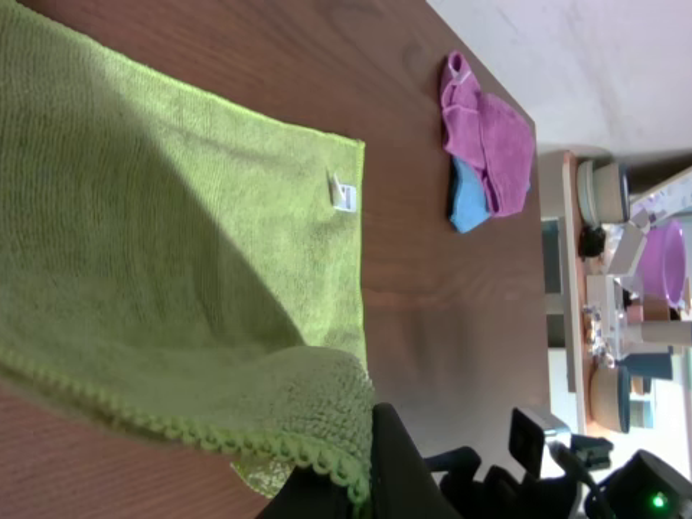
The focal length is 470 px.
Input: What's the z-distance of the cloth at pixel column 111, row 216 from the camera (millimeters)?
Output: About 221 mm.
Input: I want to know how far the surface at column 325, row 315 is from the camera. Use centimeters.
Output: Roughly 34.1 cm from the viewpoint.
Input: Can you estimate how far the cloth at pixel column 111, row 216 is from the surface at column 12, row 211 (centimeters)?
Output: Straight line: 4.1 cm.
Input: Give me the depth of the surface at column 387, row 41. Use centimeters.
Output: I'd estimate 45.0 cm.
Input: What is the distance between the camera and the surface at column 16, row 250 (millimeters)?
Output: Estimated at 187 mm.
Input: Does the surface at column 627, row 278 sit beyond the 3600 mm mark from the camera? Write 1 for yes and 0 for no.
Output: 0
